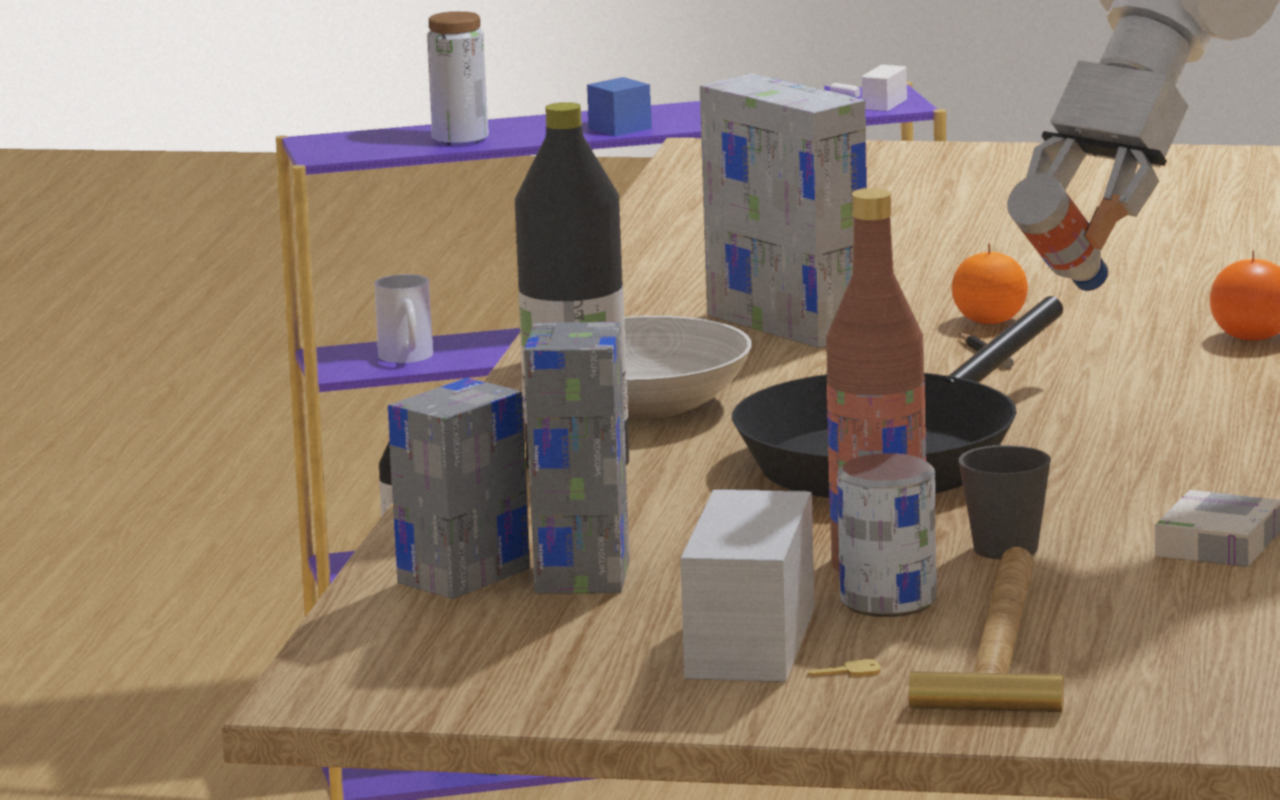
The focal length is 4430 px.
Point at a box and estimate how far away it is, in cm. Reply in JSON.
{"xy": [577, 457], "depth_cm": 342.2}
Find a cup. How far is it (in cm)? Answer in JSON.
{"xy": [1005, 497], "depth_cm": 347.1}
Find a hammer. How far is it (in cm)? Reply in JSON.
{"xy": [994, 658], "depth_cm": 321.9}
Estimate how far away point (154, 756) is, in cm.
558.4
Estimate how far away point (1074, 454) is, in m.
3.740
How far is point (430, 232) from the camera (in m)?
7.932
